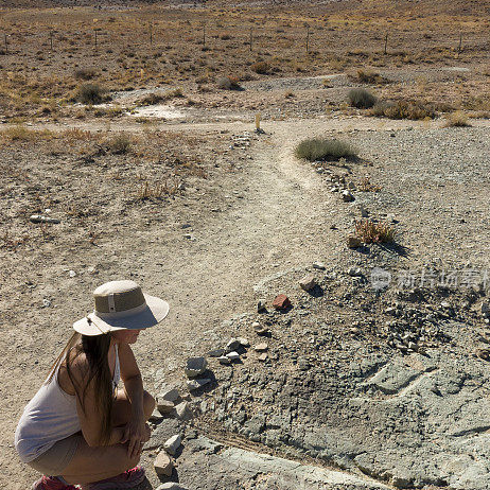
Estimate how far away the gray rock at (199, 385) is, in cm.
456.4
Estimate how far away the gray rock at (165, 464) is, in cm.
362.9
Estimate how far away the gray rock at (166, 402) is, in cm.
427.0
